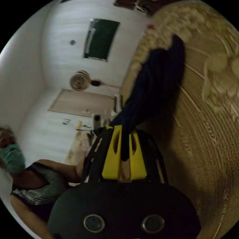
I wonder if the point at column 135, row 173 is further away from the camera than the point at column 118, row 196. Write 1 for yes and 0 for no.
1
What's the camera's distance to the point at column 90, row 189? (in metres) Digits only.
0.041
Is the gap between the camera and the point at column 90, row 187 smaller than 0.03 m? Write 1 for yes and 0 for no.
0
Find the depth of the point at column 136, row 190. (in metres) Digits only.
0.039
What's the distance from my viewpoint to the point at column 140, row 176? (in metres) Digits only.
0.054
